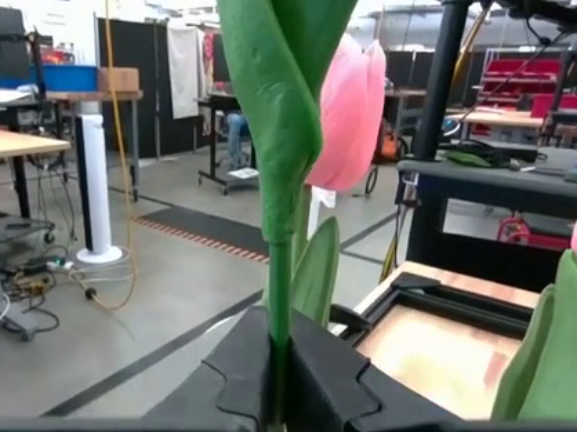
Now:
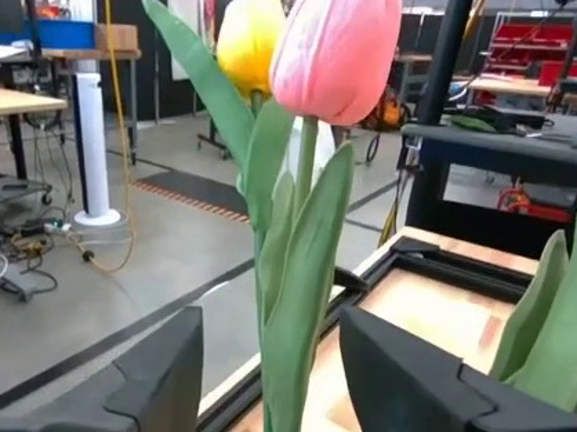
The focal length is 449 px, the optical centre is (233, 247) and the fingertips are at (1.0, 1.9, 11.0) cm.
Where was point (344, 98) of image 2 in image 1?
[334, 168]
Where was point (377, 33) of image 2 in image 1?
[362, 110]
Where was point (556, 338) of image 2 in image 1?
[543, 398]
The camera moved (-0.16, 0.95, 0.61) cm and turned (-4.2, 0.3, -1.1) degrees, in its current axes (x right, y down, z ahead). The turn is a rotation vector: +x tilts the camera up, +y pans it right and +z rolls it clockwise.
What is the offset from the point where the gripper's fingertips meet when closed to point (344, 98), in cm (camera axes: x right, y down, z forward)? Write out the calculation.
Same point in image 1: (334, 168)
Lens distortion: small
With the camera's turn undone = (334, 168) rotated by (4.2, -0.3, 1.1) degrees = (335, 136)
Shift in y = 136 - 98 = 38 px
Pixels from centre = 136 - 247 = -111 px
Depth = (focal length * move down - pixels from centre * move ahead) / shift = (449 * 0.95 - (-111) * 0.61) / 38 = (426.55 - (-67.71)) / 38 = 494.26 / 38 = 13.0 cm
Right of the camera = (x - centre x) * depth / focal length = (344 - 233) * 13.0 / 449 = 3.2 cm
Down from the camera = (y - centre y) * depth / focal length = (98 - 247) * 13.0 / 449 = -4.3 cm
From the fingertips = (right, down, depth) - fingertips = (3.2, -4.3, 13.0) - (1.0, 1.9, 11.0) = (2.2, -6.2, 2.0) cm
Between the fingers? no
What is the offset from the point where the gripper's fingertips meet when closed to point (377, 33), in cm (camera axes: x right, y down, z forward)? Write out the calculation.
Same point in image 1: (362, 110)
Lens distortion: small
With the camera's turn undone = (362, 110) rotated by (4.2, -0.3, 1.1) degrees = (366, 76)
Shift in y = 76 - 33 = 43 px
Pixels from centre = 76 - 247 = -171 px
Depth = (focal length * move down - pixels from centre * move ahead) / shift = (449 * 0.95 - (-171) * 0.61) / 43 = (426.55 - (-104.31)) / 43 = 530.86 / 43 = 12.3 cm
Right of the camera = (x - centre x) * depth / focal length = (377 - 233) * 12.3 / 449 = 3.9 cm
Down from the camera = (y - centre y) * depth / focal length = (33 - 247) * 12.3 / 449 = -5.9 cm
From the fingertips = (right, down, depth) - fingertips = (3.9, -5.9, 12.3) - (1.0, 1.9, 11.0) = (2.9, -7.8, 1.3) cm
Between the fingers? no
